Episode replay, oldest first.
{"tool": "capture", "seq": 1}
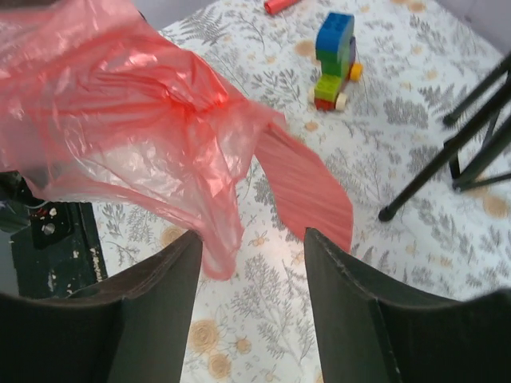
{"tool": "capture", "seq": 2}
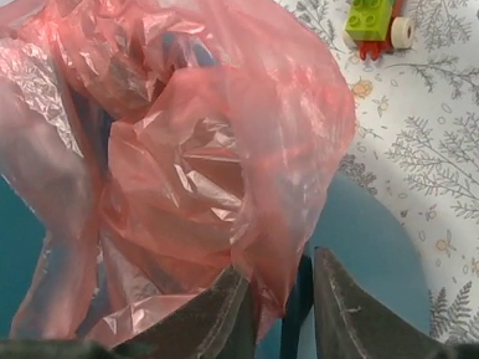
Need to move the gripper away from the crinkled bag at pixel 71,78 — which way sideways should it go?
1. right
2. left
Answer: 1. right
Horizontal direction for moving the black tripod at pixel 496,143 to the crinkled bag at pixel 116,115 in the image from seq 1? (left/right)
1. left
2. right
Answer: 1. left
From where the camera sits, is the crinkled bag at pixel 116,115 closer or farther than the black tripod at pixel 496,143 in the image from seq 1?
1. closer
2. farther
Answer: 1. closer
